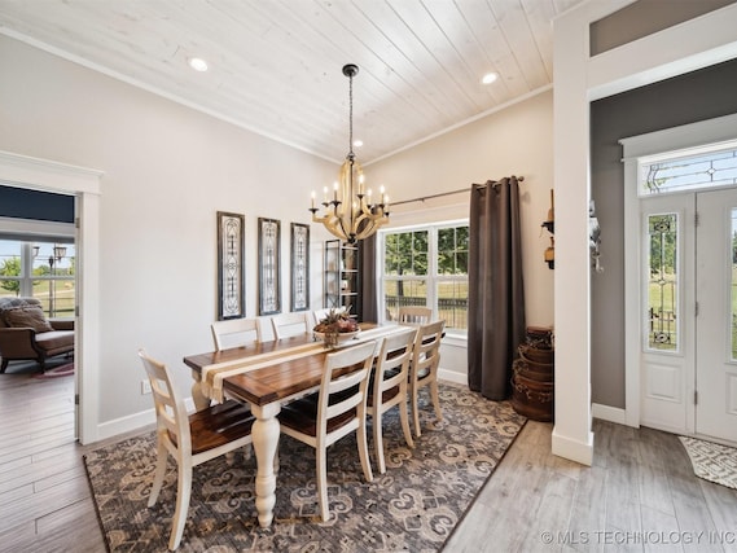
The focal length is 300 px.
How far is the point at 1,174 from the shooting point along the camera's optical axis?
6.67 feet

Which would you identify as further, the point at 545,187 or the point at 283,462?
the point at 545,187

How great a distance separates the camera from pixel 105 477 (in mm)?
1960

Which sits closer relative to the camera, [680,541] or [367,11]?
[680,541]

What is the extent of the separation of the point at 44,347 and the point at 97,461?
10.4ft

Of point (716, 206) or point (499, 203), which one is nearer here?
point (716, 206)

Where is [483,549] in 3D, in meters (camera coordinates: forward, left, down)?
(1.46, -0.56, 1.33)

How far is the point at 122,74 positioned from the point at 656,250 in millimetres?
4815

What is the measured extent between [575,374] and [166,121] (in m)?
4.09

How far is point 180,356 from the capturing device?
9.46 ft

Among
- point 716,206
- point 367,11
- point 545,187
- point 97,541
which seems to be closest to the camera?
point 97,541

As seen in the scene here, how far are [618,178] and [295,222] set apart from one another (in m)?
3.39

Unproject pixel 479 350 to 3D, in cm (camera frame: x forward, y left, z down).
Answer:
(342, -126, 84)

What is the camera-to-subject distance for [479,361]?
342 cm

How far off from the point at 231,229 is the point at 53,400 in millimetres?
2687

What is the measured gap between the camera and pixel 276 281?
3.68 meters

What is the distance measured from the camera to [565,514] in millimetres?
1676

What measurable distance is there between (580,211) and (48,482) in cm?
403

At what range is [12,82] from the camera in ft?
6.80

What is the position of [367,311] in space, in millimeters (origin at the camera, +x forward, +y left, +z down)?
(4430, 32, 518)

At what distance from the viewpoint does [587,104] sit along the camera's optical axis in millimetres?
2096

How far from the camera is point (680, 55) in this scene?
1784mm

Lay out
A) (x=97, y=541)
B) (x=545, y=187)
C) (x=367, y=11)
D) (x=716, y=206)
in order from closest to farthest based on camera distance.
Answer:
(x=97, y=541) → (x=367, y=11) → (x=716, y=206) → (x=545, y=187)
